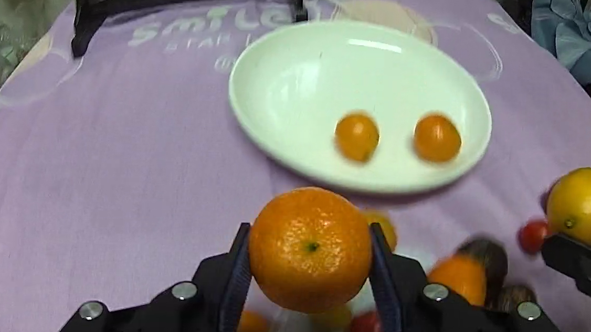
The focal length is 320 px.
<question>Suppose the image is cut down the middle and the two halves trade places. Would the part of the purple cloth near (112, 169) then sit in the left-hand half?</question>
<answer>no</answer>
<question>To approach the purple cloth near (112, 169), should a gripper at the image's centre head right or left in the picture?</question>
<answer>left</answer>
